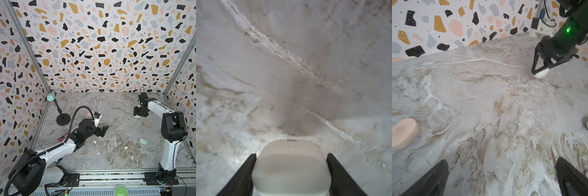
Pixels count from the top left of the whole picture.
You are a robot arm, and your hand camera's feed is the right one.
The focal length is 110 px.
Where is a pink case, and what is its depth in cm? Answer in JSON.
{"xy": [401, 133], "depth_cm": 21.3}
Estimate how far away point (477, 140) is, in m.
0.250
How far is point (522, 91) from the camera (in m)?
0.360
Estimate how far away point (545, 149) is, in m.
0.257
